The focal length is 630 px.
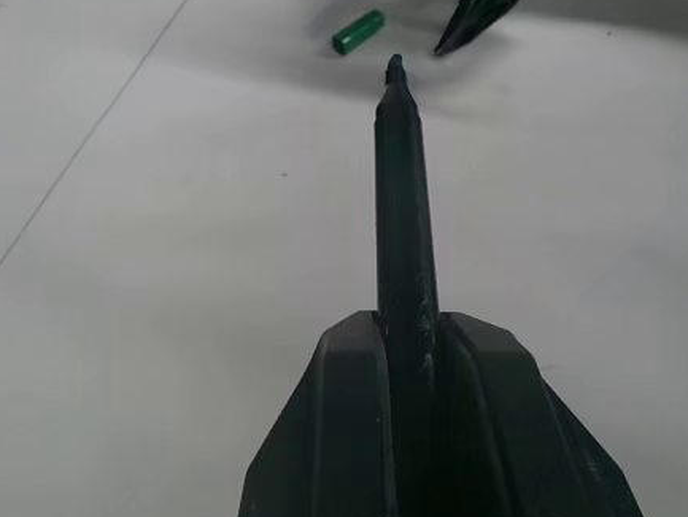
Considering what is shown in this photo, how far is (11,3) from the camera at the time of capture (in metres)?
0.379

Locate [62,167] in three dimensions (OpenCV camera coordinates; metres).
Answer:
(-0.134, -0.043, 0.302)

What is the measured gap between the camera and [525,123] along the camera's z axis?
0.940 ft

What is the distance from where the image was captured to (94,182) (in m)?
0.296

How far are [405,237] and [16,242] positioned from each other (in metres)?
0.239

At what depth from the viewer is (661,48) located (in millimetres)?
307

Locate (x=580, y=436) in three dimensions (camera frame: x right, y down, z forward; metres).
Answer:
(0.025, 0.019, 0.066)

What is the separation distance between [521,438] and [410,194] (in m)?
0.049

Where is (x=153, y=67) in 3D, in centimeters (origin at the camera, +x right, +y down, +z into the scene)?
(-10.1, -10.1, 33.6)

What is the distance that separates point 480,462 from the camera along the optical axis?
0.065m

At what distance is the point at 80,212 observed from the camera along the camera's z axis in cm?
28.6

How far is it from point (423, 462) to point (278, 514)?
0.023m

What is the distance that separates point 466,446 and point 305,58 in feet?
0.943

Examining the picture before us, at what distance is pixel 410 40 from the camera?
1.061 ft

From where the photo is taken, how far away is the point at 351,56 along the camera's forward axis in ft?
1.059

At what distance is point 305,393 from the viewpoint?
74mm
